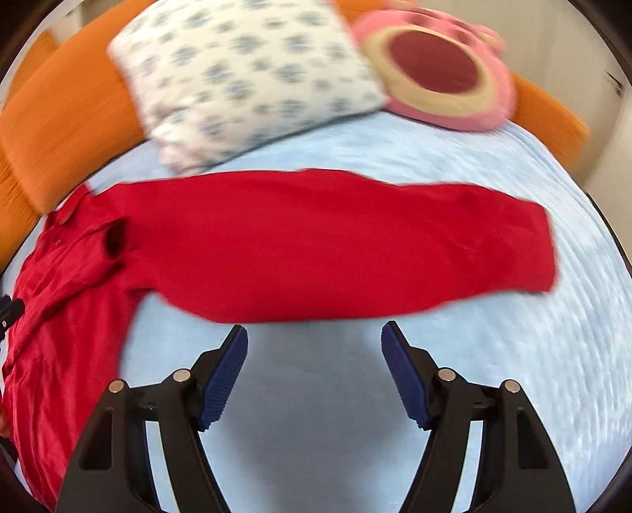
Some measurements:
Could you estimate how far the spot at pixel (422, 139) is from the camera? Tell me briefly.
Answer: Somewhere near 12.9 in.
Could you estimate how far the spot at pixel (207, 141) is from the camera? Tell me briefly.
Answer: Somewhere near 11.5 in.
Could you estimate how far the spot at pixel (410, 148) is from the camera? Tell me briefly.
Answer: Somewhere near 12.5 in.
Could you estimate how far the spot at pixel (438, 93) is from the camera? Tell me briefly.
Answer: Somewhere near 10.9 in.
Could you estimate how far the spot at pixel (412, 444) is from the camera? Tell me briefly.
Answer: Somewhere near 5.0 in.
Could you estimate how far the spot at pixel (155, 192) is from the camera? Tell me briefly.
Answer: Somewhere near 11.9 in.
Let me check the distance from the spot at pixel (438, 93) to the spot at pixel (410, 148). Tell me briefly.
Answer: Looks like 4.6 in.
Is the spot at pixel (424, 442) in excess of 10 in from the lens? Answer yes or no.
Answer: No.
